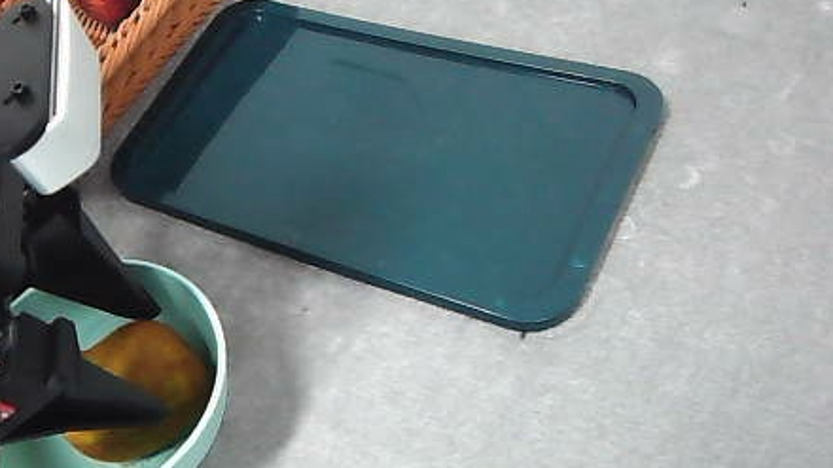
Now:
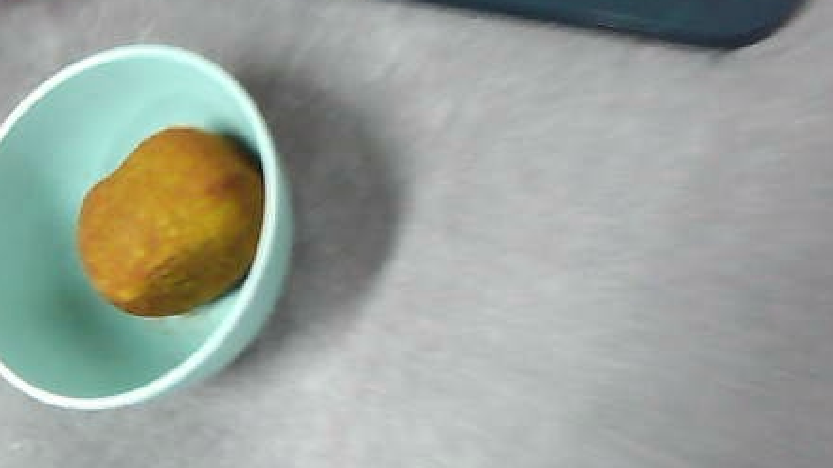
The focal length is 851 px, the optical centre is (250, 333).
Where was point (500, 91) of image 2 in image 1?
[378, 335]
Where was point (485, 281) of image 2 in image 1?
[358, 463]
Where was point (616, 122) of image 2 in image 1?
[453, 366]
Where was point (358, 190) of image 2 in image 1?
[272, 388]
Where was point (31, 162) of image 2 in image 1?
hidden
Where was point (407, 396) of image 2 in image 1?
out of view
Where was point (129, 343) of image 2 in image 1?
out of view
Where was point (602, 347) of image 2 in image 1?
out of view
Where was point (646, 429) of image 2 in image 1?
out of view
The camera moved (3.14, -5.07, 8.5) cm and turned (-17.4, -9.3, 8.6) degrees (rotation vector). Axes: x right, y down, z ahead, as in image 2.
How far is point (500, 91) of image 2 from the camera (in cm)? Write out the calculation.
Same point in image 1: (378, 335)
Lens distortion: small
With the camera's turn undone = (378, 335) rotated by (17.4, 9.3, -8.6) degrees = (513, 31)
Shift in y = 31 - 91 = -60 px
Pixels from centre = 31 - 333 = -302 px
Depth = (focal length * move down - pixels from centre * move ahead) / shift = (851 * (-5.07) - (-302) * 8.5) / (-60) = (-4314.57 - (-2567)) / (-60) = -1747.57 / (-60) = 29.1 cm
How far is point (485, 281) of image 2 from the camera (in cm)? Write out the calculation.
Same point in image 1: (358, 463)
Lens distortion: small
With the camera's turn undone = (358, 463) rotated by (17.4, 9.3, -8.6) degrees = (503, 174)
Shift in y = 174 - 281 = -107 px
Pixels from centre = 174 - 333 = -159 px
Depth = (focal length * move down - pixels from centre * move ahead) / shift = (851 * (-5.07) - (-159) * 8.5) / (-107) = (-4314.57 - (-1351.5)) / (-107) = -2963.07 / (-107) = 27.7 cm
